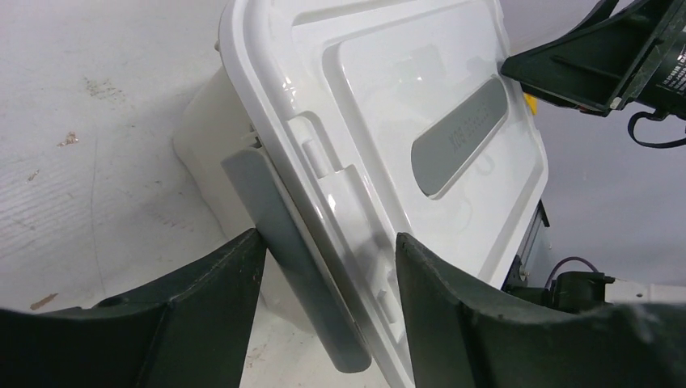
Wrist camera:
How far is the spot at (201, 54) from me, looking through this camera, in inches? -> ~10.7 in
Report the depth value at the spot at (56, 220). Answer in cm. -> ~19.6 cm
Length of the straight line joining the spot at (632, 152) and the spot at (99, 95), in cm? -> ~81.2 cm
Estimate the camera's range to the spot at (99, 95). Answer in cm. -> ~21.8 cm
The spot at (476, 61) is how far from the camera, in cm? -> ~25.2 cm
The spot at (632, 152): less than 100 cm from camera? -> yes
